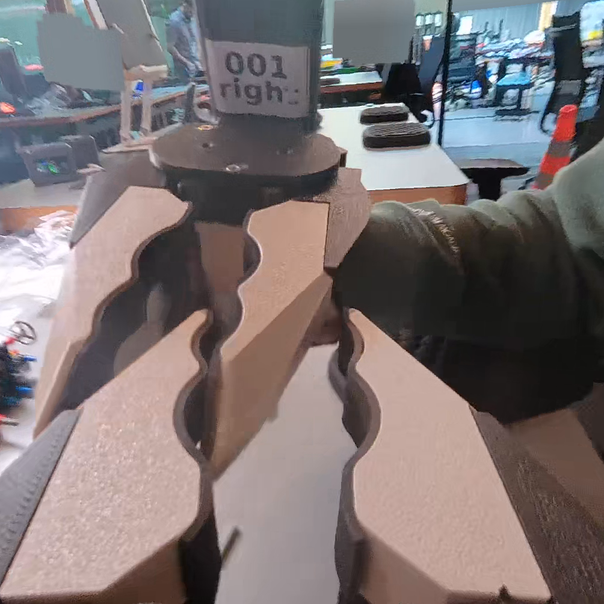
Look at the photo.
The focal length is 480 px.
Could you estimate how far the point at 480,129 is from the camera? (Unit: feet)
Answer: 16.1 feet
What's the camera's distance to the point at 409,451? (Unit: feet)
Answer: 0.3 feet
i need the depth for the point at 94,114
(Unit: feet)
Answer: 10.2 feet
